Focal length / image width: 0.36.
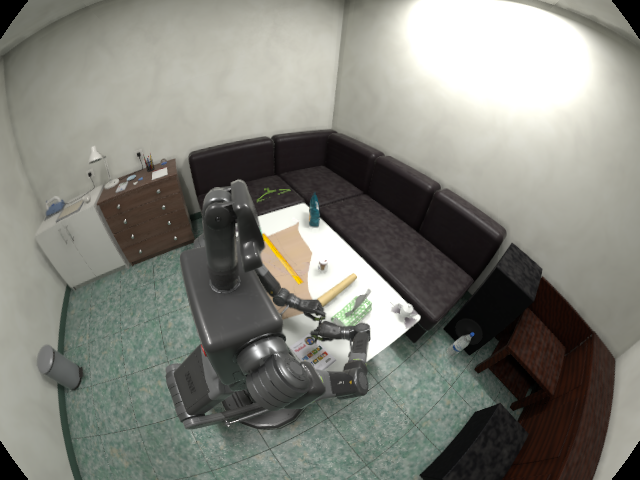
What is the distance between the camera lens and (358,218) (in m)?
1.913

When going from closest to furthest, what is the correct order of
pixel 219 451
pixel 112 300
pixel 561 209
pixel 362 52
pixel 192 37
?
pixel 219 451
pixel 561 209
pixel 192 37
pixel 112 300
pixel 362 52

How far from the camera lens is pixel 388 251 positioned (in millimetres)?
1631

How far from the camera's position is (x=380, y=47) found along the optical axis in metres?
1.608

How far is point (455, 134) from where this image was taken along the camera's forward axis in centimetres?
145.1

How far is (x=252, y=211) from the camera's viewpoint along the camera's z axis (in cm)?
33.8

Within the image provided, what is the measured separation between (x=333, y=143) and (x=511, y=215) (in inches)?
77.04

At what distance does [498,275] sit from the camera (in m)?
1.075

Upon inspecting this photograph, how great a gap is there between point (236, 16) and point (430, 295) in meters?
2.848

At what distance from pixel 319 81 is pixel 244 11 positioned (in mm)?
1198

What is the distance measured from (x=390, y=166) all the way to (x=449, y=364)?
1731 millimetres

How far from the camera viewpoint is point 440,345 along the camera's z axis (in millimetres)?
1484

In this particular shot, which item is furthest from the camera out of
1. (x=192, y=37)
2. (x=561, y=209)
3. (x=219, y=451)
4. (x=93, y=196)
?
(x=93, y=196)

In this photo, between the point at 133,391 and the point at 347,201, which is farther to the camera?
the point at 347,201

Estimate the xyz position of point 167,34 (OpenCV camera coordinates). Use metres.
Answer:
(-1.311, -1.767, 1.052)

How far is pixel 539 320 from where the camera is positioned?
112.6 cm

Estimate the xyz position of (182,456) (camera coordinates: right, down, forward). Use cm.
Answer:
(-83.1, 130.9, 73.7)

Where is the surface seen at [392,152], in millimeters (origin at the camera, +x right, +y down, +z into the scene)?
(722, -872, 2075)

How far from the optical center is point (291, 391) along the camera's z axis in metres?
0.331

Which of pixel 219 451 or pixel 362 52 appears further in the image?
pixel 362 52

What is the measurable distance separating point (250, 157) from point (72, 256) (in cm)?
212.7

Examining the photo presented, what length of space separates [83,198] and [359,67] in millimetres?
2998

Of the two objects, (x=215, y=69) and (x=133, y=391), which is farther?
(x=215, y=69)
